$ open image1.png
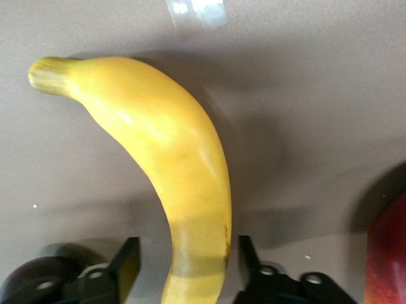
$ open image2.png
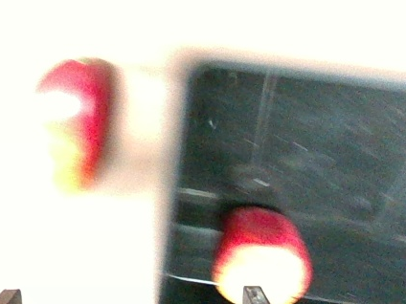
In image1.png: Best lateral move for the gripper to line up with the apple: right.
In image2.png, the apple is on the left.
